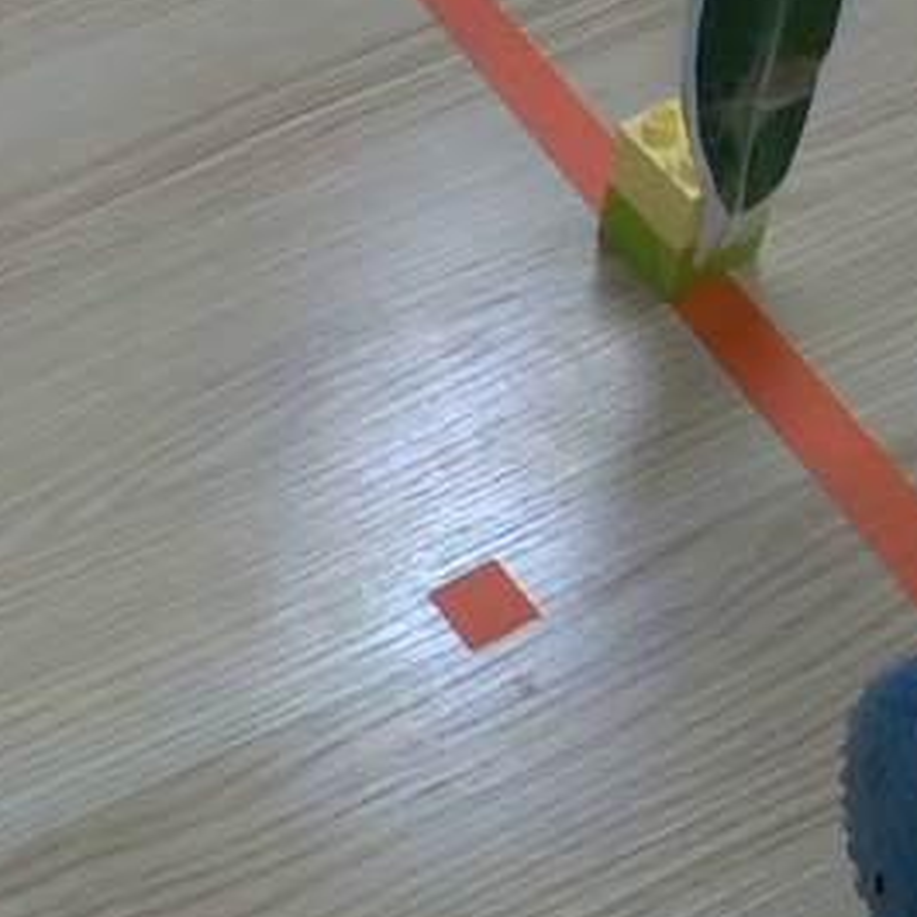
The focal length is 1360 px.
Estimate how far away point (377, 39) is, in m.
0.422
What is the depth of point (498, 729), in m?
0.321
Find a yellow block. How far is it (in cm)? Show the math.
Pixel: (653, 167)
Edge pixels: (638, 116), (670, 243)
Span in pixels = √((670 − 638)² + (243 − 116)²) = 131 px
Actual span ≈ 3.3 cm
Distance from the camera = focal length × actual span / span in pixels = 1360 × 3.3 / 131 = 34.3 cm
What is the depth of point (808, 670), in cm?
32.1
